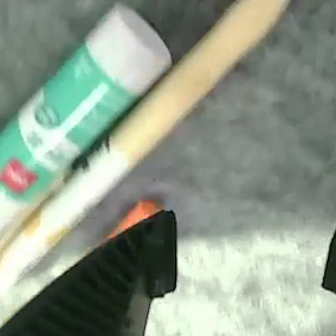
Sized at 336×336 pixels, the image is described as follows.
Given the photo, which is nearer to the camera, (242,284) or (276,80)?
(276,80)

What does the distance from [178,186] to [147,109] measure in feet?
0.096

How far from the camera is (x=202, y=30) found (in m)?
0.149

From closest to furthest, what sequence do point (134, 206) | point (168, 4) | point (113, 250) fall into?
point (113, 250) → point (168, 4) → point (134, 206)

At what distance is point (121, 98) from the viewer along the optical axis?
14.4 cm

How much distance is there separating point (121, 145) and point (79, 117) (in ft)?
0.054

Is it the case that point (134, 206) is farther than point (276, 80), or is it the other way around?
point (134, 206)

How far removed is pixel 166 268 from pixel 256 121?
5.7 centimetres

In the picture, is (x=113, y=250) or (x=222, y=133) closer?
(x=113, y=250)

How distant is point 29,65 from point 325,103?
0.287 ft

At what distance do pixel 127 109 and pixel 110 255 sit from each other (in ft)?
0.184

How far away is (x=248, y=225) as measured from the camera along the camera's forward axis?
0.558ft

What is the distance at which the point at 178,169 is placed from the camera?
0.545 ft

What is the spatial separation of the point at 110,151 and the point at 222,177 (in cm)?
3.5

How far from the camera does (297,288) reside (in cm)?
17.6

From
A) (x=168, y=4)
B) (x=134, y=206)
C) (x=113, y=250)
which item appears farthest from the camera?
(x=134, y=206)

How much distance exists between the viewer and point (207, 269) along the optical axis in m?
0.178

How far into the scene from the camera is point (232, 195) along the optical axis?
0.167 metres

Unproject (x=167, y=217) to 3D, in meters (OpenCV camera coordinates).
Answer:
(0.000, 0.011, 0.126)

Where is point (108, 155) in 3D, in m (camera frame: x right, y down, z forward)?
(-0.017, -0.004, 0.158)

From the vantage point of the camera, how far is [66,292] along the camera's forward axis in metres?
0.102

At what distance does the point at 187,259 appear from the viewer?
178 millimetres

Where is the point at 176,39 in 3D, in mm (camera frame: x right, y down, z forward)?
(2, -37, 151)
